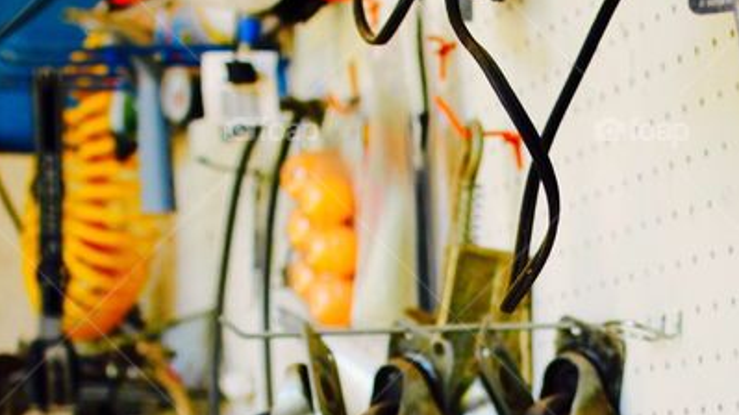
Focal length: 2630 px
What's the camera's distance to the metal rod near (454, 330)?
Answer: 161cm
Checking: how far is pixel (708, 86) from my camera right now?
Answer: 152cm
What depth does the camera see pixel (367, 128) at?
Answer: 197cm
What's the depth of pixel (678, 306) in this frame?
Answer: 156cm
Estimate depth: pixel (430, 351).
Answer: 162cm
